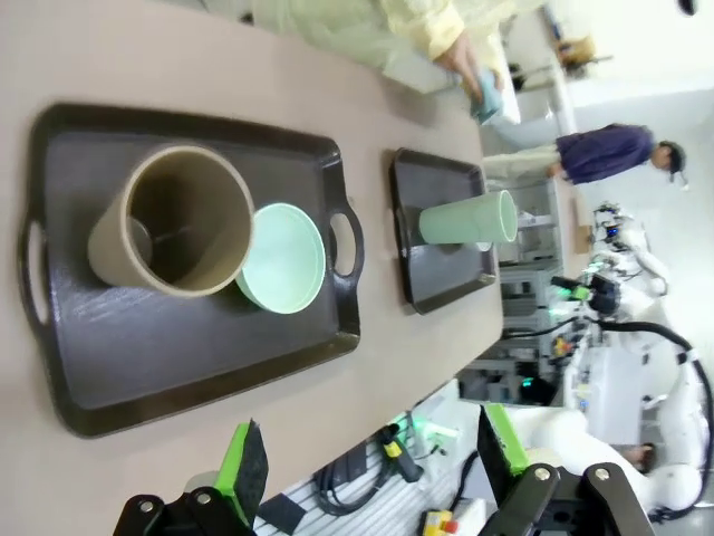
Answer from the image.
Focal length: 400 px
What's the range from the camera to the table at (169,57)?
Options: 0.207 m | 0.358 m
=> 0.358 m
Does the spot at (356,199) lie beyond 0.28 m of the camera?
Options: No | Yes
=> Yes
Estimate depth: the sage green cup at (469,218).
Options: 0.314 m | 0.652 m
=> 0.652 m
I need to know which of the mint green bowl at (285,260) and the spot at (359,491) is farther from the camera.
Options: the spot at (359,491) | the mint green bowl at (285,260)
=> the spot at (359,491)
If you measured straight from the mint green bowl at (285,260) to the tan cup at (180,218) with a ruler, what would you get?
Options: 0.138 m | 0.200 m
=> 0.138 m
